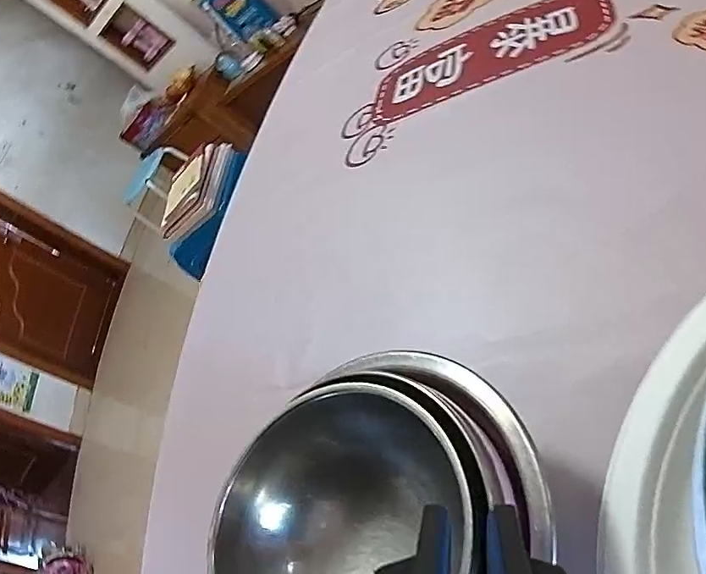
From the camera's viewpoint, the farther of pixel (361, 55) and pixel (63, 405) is pixel (63, 405).
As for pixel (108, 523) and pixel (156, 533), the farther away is pixel (108, 523).
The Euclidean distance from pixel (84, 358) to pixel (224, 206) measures 2.4 m.
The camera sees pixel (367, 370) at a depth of 0.2 m.
